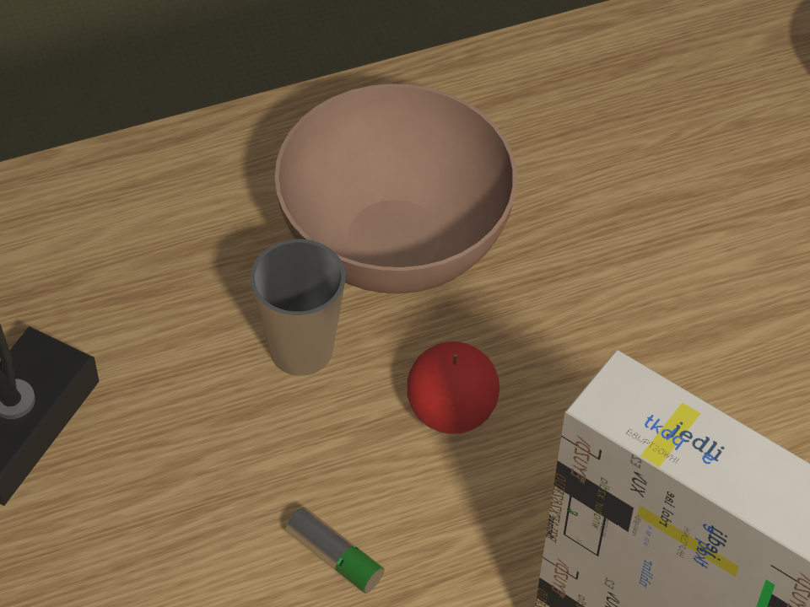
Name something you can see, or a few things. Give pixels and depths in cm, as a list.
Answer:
- battery (335, 550): 128.5 cm
- bowl (397, 185): 148.4 cm

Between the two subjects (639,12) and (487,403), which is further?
(639,12)

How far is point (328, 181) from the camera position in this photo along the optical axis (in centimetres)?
146.7

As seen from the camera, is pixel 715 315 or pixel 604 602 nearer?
pixel 604 602

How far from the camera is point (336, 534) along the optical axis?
129.3 cm

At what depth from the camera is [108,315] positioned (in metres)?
1.417

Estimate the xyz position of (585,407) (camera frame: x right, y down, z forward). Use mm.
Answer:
(97, 56, 1044)

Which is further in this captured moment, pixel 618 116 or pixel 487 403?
pixel 618 116

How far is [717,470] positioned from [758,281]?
1.465 ft

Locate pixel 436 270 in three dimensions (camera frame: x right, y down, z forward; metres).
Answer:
(0.022, -0.023, 1.359)

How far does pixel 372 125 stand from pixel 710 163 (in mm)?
265

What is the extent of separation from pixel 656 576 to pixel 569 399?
11.54 inches

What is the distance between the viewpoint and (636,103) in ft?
5.076

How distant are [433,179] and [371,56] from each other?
1309mm

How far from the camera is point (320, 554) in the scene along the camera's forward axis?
129.1 centimetres

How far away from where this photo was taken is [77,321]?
141.4 cm

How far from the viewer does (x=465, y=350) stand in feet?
4.384

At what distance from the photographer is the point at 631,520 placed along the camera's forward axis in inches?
42.43
